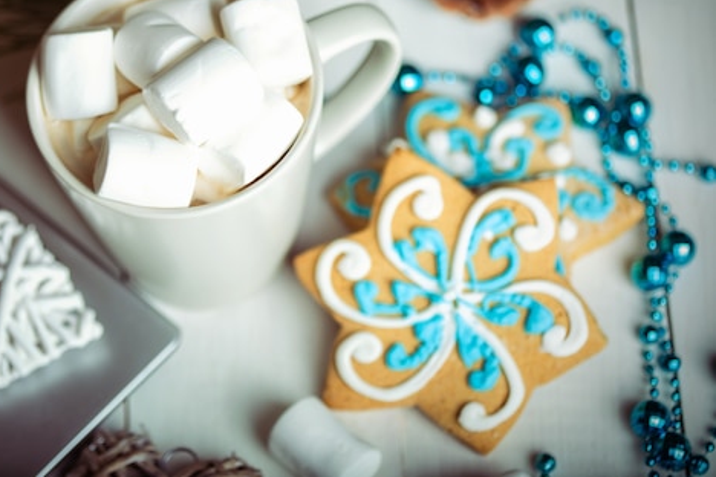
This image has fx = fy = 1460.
Q: The gingerbread star cookie located at (485, 167) vs the white ceramic mug located at (259, 208): how much deeper into the scene is the first? Use cm. Format: JSON
A: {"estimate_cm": 8.5}
Q: The spot at (614, 346) vs the spot at (173, 153): how much deeper into the scene is the first? Use cm. Format: JSON
A: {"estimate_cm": 8.6}
Q: The spot at (413, 262) vs the marshmallow located at (205, 94): how much deeper into the scene is the first? Use cm. Format: JSON
A: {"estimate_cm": 8.8}
Q: Give me the range from the camera to the spot at (37, 272). Use cm. Format: JSON
A: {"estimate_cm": 46.9}
Q: Measure how far the gingerbread star cookie located at (485, 167) and the white ceramic mug located at (259, 208) are from each other. Use cm. Format: JSON
A: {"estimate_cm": 11.8}
